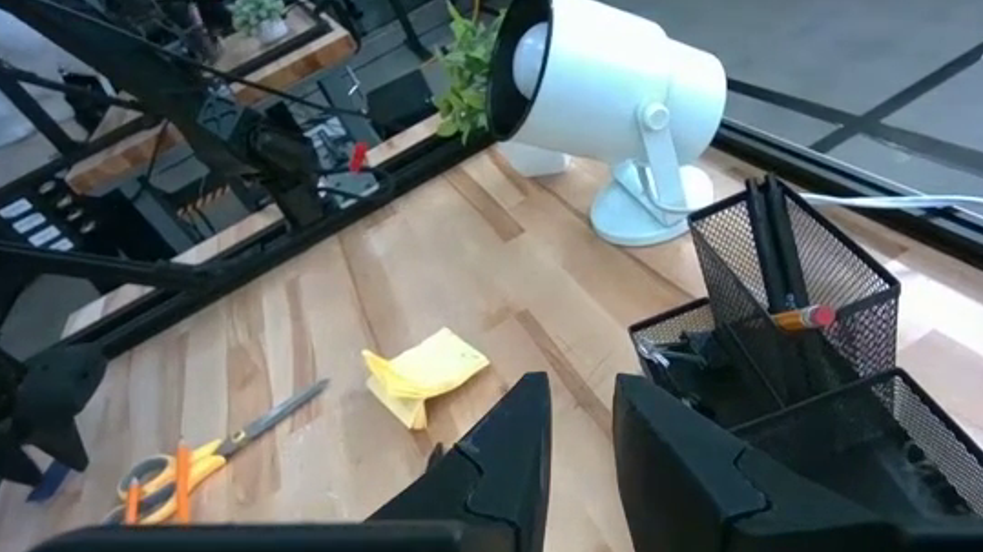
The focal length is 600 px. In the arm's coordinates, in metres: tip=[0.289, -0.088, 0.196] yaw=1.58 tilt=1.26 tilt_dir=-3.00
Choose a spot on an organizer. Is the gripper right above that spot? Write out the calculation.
Organizer: pixel (869, 439)
Spot straight below the gripper: below the image
Offset right in the image ~ 0.085 m
Offset up in the image ~ 0.112 m
Image right, in the arm's axes = (cos(yaw), sin(yaw)) = (cos(1.58), sin(1.58)) = (-0.009, 1.000)
Image up, in the arm's axes = (-sin(yaw), cos(yaw)) = (-1.000, -0.009)
Move = offset right * image right + offset up * image up = 0.085 * (-0.009, 1.000) + 0.112 * (-1.000, -0.009) = (-0.113, 0.084) m
New position = tip + move = (0.289, -0.088) + (-0.113, 0.084) = (0.176, -0.004) m
Length of the move = sqrt((-0.113)**2 + 0.084**2) = 0.141 m
Lined up (within 0.02 m)? 0.141 >= 0.02, so no
